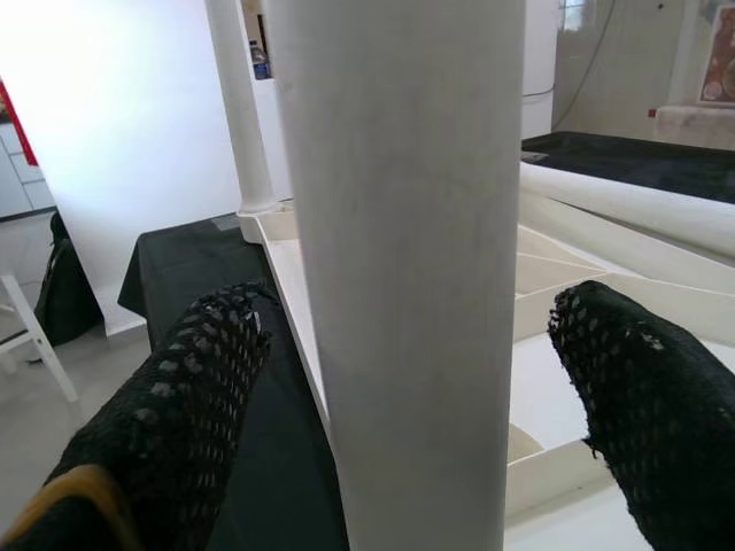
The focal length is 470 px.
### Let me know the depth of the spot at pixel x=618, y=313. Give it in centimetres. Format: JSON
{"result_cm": 7.9}

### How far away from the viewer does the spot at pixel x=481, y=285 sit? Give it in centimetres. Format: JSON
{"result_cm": 6.7}

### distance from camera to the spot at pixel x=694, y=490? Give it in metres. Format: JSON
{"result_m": 0.061}

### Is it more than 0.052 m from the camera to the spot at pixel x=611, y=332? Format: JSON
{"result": true}

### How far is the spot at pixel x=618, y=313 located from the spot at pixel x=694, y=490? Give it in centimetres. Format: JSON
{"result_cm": 2.8}

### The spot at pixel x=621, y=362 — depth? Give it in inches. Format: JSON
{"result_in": 2.9}

